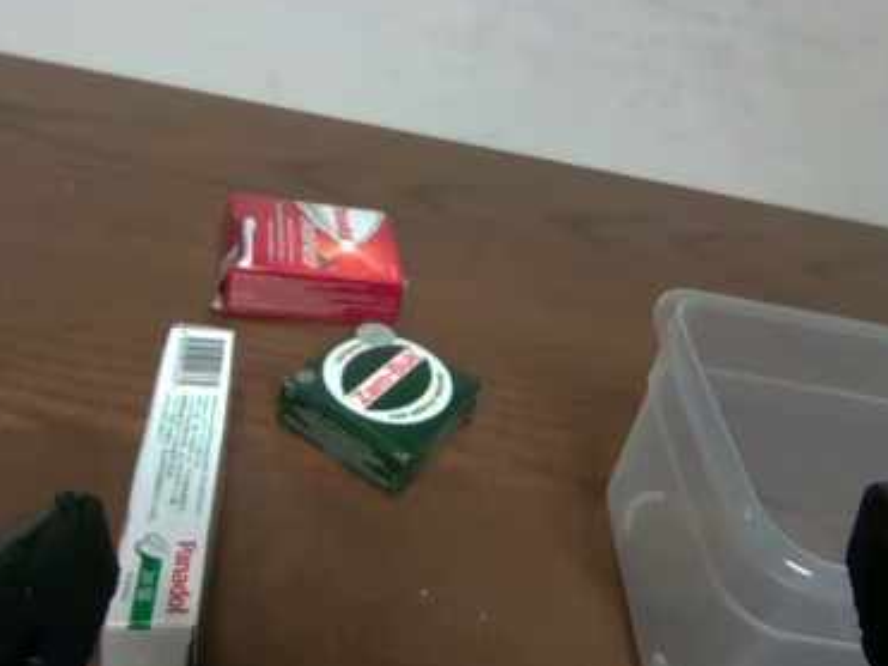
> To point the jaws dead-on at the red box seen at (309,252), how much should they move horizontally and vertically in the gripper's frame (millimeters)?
76 left, then 97 down
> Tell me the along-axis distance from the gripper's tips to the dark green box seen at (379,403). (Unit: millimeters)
189
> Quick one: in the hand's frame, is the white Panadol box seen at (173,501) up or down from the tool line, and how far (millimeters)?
92 down
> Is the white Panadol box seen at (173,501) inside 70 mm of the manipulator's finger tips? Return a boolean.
False
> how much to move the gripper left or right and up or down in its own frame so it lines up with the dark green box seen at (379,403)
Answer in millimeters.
34 left, then 123 down
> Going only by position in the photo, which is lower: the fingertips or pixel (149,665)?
Pixel (149,665)
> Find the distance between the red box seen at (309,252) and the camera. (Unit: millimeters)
387
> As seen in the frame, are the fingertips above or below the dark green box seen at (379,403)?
Below
